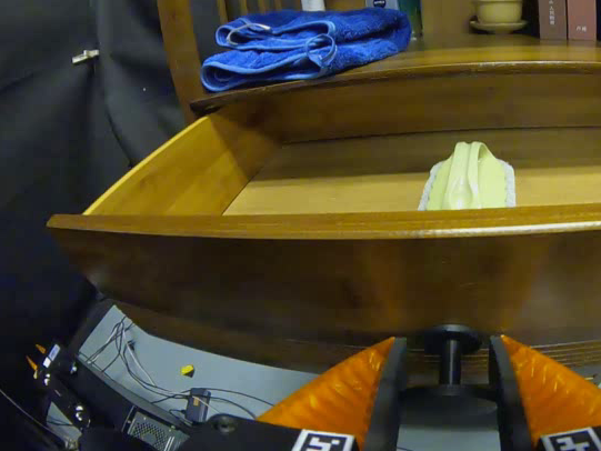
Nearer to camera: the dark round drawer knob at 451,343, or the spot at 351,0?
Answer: the dark round drawer knob at 451,343
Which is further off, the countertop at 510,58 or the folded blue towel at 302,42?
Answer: the folded blue towel
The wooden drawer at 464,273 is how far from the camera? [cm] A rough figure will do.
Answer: 11 cm
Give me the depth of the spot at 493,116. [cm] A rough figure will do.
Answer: 34 cm
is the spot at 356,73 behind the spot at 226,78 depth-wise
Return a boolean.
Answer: false
